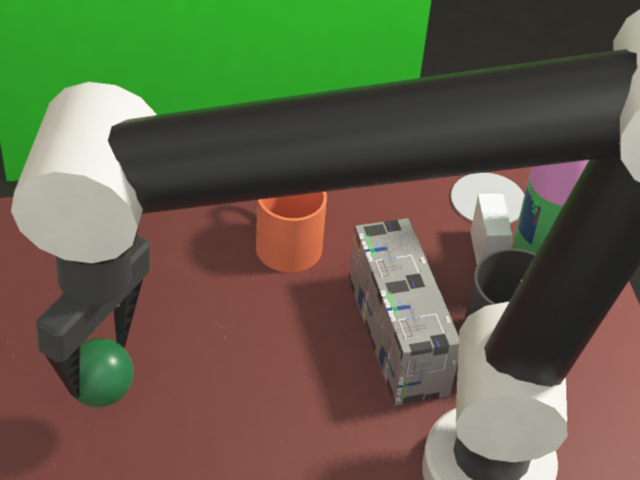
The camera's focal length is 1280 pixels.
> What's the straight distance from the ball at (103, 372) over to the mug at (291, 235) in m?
0.30
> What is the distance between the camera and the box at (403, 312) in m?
1.31
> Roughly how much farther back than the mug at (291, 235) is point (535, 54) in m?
1.79
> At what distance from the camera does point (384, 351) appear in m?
1.34
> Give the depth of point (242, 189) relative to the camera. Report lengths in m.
0.98
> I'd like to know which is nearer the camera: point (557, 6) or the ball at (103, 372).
ball at (103, 372)
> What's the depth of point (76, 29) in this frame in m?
2.52
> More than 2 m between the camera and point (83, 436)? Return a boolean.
false
